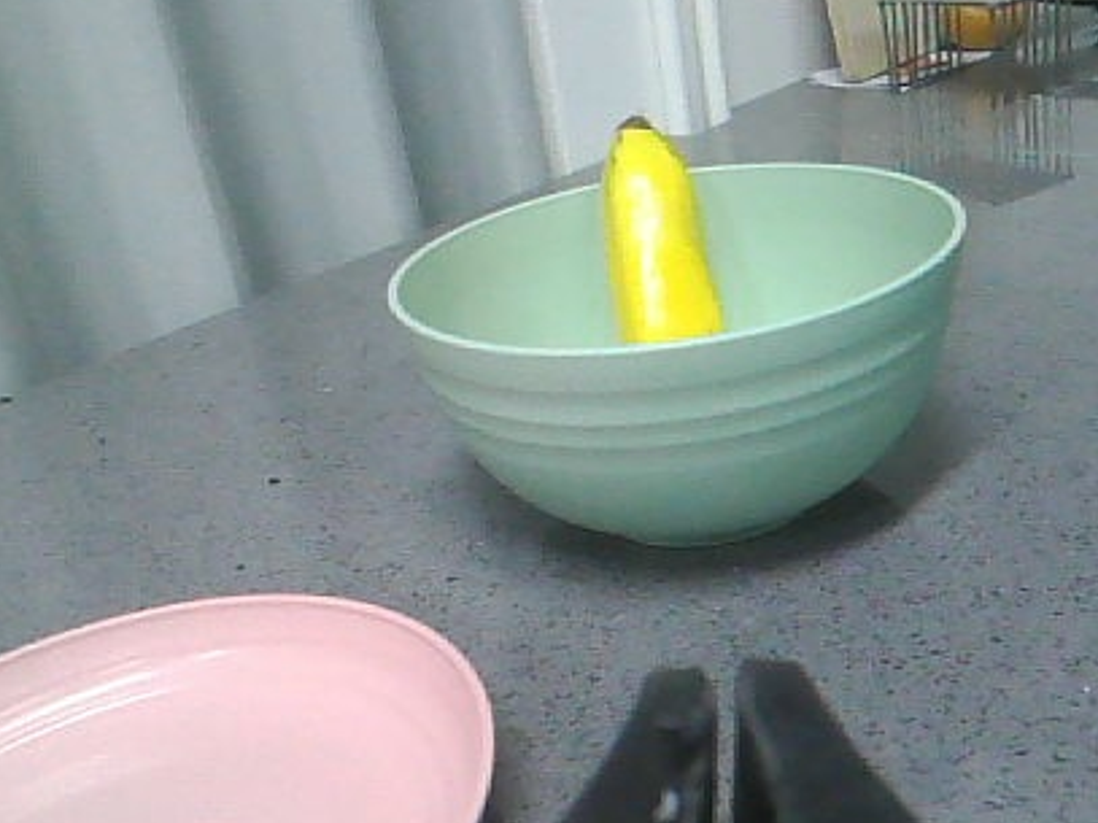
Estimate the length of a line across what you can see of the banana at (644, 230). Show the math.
True size ≈ 3.4 cm
Opposite edges: (609, 237), (696, 221)
Size in the image = √((696 - 609)² + (237 - 221)²) = 88 px
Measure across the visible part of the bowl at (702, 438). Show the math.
True size ≈ 16.0 cm
Opposite edges: (437, 398), (946, 318)
Size in the image = √((946 - 437)² + (398 - 318)²) = 515 px
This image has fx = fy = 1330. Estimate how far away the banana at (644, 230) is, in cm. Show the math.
Distance = focal length · true size / size in the image = 1330 · 3.4 / 88 = 51.4 cm
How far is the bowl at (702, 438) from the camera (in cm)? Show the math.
Distance = focal length · true size / size in the image = 1330 · 16.0 / 515 = 41.3 cm
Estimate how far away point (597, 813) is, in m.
0.085
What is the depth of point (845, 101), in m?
1.085
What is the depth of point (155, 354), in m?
0.685
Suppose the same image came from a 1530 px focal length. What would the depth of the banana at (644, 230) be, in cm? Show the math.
Distance = focal length · true size / size in the image = 1530 · 3.4 / 88 = 59.1 cm
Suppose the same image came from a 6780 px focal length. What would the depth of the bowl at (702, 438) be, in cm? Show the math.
Distance = focal length · true size / size in the image = 6780 · 16.0 / 515 = 210.6 cm
